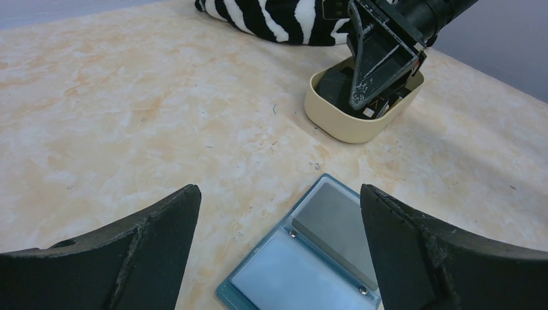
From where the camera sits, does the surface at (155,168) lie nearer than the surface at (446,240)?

No.

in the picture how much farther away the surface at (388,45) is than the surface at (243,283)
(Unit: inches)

3.6 inches.

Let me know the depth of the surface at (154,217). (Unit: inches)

3.8 inches.

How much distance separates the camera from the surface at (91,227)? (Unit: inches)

8.8 inches.

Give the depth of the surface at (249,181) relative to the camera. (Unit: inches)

11.0 inches.

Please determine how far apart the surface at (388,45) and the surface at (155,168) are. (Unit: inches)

10.7 inches.

